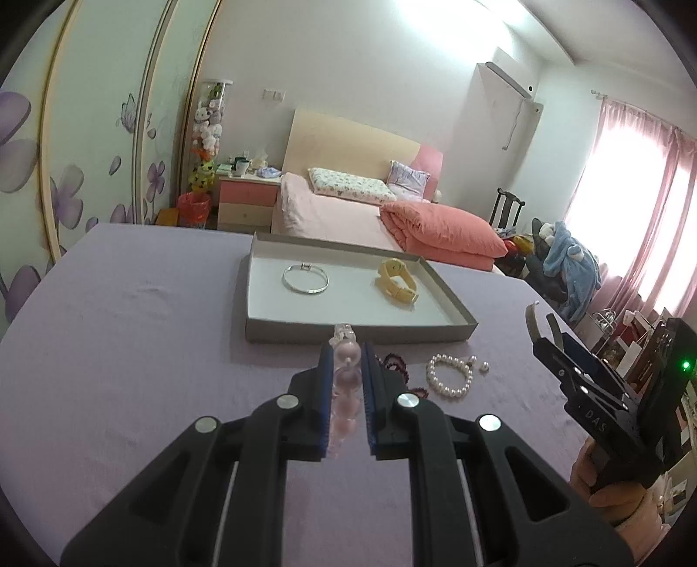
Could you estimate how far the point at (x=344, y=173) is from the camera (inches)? 83.1 in
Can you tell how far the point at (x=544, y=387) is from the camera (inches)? 13.3 in
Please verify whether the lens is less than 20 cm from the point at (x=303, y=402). Yes
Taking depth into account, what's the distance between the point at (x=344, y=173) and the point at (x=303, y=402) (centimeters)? 225.2 cm
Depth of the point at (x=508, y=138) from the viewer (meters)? 2.401 m
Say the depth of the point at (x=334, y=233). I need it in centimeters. 134.9 cm
